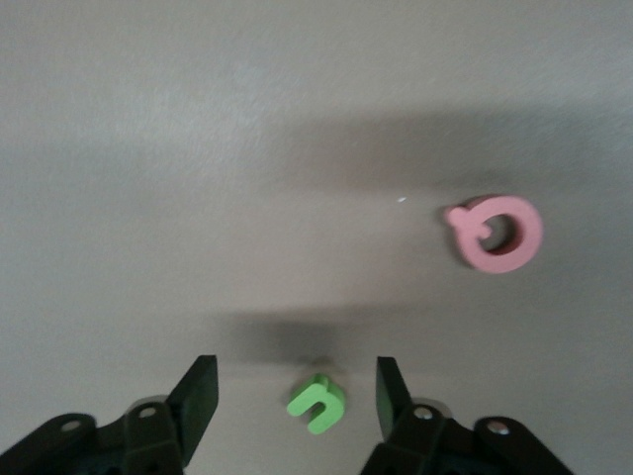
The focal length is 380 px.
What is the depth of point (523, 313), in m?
0.173
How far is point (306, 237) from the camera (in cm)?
17.2
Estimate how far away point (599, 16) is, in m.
0.141
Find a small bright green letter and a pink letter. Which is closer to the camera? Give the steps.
Small bright green letter: pixel (316, 399), depth ≈ 18.6 cm
Pink letter: pixel (497, 233), depth ≈ 16.4 cm
Compare the depths: 16.4 < 18.6
Closer to the camera: pink letter
